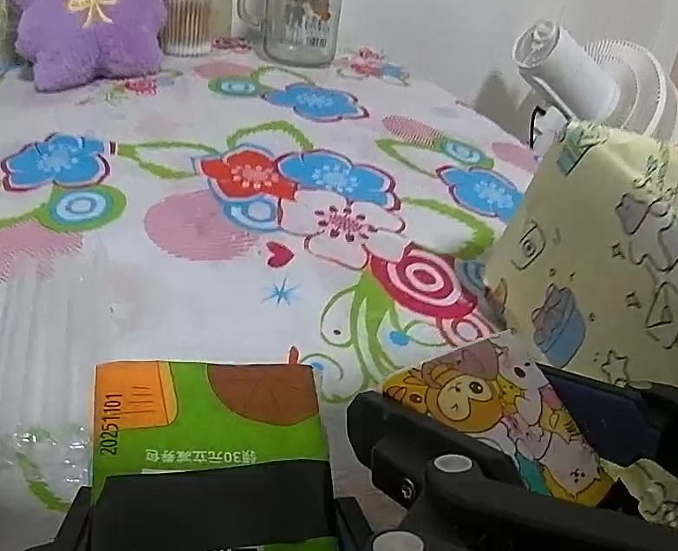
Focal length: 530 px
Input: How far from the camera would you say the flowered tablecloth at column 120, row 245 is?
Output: 24.0 cm.
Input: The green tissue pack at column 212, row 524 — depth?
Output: That's 9.0 cm.
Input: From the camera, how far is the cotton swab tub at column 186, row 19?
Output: 48.3 cm, roughly.
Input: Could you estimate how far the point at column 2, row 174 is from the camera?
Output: Somewhere near 27.9 cm.
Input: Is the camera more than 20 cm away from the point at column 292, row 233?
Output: yep
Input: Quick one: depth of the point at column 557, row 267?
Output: It's 20.6 cm away.
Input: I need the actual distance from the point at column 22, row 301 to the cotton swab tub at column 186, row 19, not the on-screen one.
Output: approx 39.4 cm
